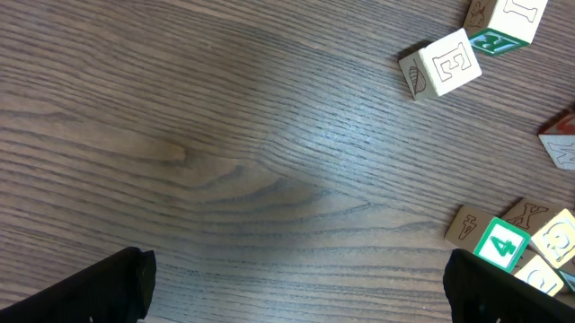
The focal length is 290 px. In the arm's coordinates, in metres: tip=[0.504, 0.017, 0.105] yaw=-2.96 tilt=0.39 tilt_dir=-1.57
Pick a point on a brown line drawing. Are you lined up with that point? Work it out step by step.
Brown line drawing: at (470, 224)
Spot straight below the gripper: (275, 199)
Offset right in the image ≈ 0.131 m
Offset up in the image ≈ -0.015 m
Image right, in the arm's axes = (cos(yaw), sin(yaw)) = (cos(-2.96), sin(-2.96)) = (-0.984, -0.181)
Image up, in the arm's axes = (-sin(yaw), cos(yaw)) = (0.181, -0.984)
Move = offset right × image right + offset up × image up = 0.131 × (-0.984, -0.181) + (-0.015) × (0.181, -0.984) = (-0.132, -0.009) m
Target = tip + move = (0.504, 0.017) + (-0.132, -0.009) = (0.372, 0.008) m
Distance to move = √((-0.132)² + (-0.009)²) = 0.132 m
Lined up (within 0.02 m)? 0.132 ≥ 0.02, so no
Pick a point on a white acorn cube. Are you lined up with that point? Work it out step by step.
White acorn cube: at (440, 67)
Spot straight below the gripper: (275, 199)
Offset right in the image ≈ 0.096 m
Offset up in the image ≈ 0.085 m
Image right, in the arm's axes = (cos(yaw), sin(yaw)) = (cos(-2.96), sin(-2.96)) = (-0.984, -0.181)
Image up, in the arm's axes = (-sin(yaw), cos(yaw)) = (0.181, -0.984)
Move = offset right × image right + offset up × image up = 0.096 × (-0.984, -0.181) + 0.085 × (0.181, -0.984) = (-0.079, -0.101) m
Target = tip + move = (0.504, 0.017) + (-0.079, -0.101) = (0.425, -0.084) m
Distance to move = √((-0.079)² + (-0.101)²) = 0.128 m
Lined up (within 0.02 m)? 0.128 ≥ 0.02, so no
